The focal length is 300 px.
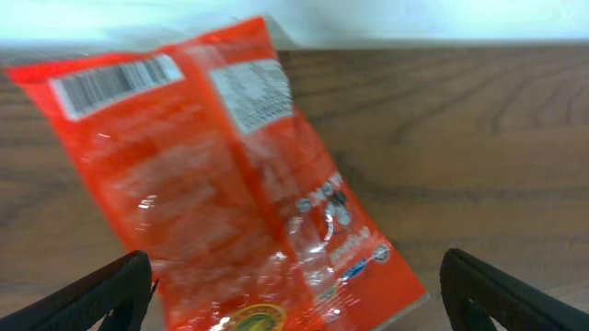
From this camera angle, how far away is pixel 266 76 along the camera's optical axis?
13.9 centimetres

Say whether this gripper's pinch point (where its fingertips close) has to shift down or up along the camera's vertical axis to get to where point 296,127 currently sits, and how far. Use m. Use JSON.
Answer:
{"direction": "up", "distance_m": 0.052}

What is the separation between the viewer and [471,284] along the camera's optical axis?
7.8cm

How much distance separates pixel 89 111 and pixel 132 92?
1.7 cm

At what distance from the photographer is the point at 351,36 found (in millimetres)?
189

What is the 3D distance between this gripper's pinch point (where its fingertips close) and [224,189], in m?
0.043

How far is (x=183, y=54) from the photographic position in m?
0.130

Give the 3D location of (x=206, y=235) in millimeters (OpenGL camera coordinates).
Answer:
(-32, -27, -114)

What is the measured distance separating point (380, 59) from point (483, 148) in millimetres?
88

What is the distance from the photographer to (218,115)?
124 millimetres

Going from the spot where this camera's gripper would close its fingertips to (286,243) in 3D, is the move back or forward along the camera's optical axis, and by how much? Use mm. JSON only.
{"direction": "forward", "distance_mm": 28}

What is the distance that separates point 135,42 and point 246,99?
0.259ft

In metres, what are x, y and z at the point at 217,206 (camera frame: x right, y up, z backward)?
(-0.029, -0.016, -0.116)

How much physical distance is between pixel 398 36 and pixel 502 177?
0.372 feet

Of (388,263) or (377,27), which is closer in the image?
(388,263)

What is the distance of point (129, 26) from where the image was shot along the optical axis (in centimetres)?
15.4

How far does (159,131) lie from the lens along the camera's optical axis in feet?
0.384

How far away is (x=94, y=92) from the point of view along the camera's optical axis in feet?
0.375

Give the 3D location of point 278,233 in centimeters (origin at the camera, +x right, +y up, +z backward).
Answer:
(-0.5, -2.9, -12.2)

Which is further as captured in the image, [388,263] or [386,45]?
[386,45]

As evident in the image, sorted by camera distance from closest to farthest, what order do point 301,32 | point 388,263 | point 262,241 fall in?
point 262,241
point 388,263
point 301,32

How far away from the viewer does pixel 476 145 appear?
0.624 ft

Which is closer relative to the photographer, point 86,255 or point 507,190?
point 86,255

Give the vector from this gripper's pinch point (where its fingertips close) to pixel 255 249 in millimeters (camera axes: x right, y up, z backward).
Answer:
(-14, 1, -25)

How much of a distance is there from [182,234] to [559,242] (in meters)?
0.223

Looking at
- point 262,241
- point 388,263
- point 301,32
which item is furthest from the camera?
point 301,32

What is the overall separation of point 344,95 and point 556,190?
15.6cm
